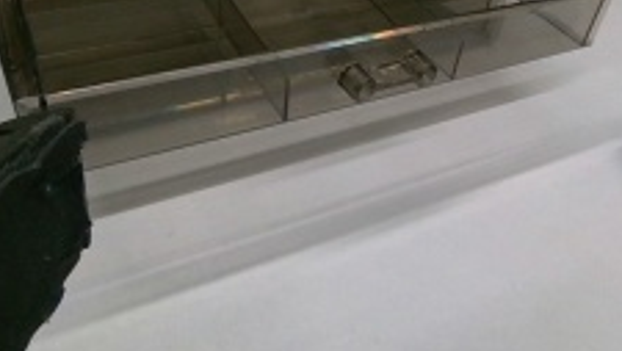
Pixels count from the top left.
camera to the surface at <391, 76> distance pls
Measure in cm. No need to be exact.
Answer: about 21 centimetres
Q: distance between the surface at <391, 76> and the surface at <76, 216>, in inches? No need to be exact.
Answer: about 6 inches
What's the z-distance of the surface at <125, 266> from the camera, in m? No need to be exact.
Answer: about 0.20 metres
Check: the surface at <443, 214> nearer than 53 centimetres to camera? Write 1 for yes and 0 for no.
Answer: 1
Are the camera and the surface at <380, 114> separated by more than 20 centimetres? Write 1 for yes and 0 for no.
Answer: 1
